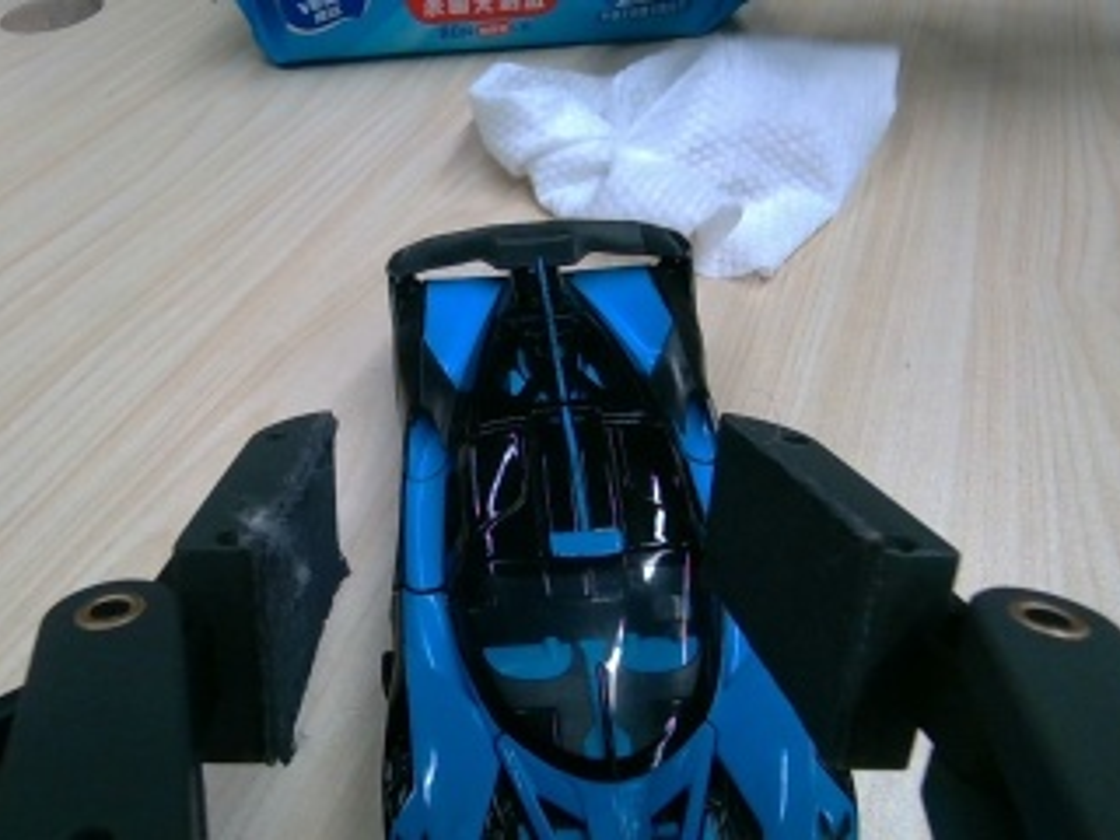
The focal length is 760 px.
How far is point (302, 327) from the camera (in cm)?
20.9
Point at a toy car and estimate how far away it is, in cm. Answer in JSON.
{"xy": [589, 712], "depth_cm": 11.4}
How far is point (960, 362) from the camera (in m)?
0.187
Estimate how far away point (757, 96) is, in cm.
23.1
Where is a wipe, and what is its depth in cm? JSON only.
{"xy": [712, 145], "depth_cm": 22.8}
